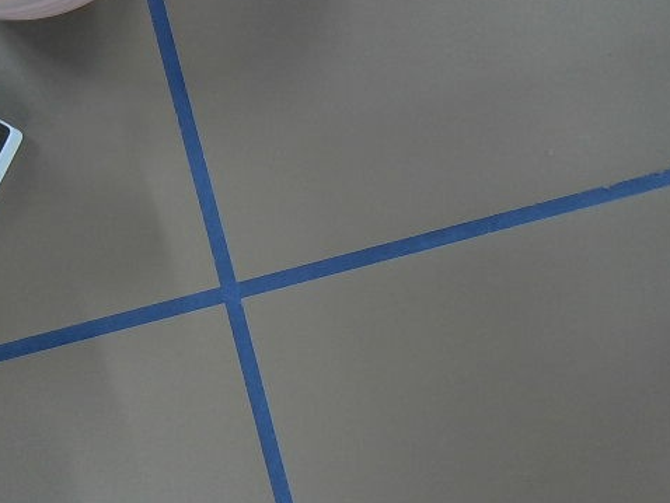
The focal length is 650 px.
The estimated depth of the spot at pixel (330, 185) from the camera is 39.4 cm.
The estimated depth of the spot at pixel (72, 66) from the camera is 39.0 cm.
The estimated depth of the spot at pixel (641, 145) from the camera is 40.3 cm.
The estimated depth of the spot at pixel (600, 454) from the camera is 39.2 cm.
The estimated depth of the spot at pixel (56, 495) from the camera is 37.7 cm.
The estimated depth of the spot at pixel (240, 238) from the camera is 39.0 cm.
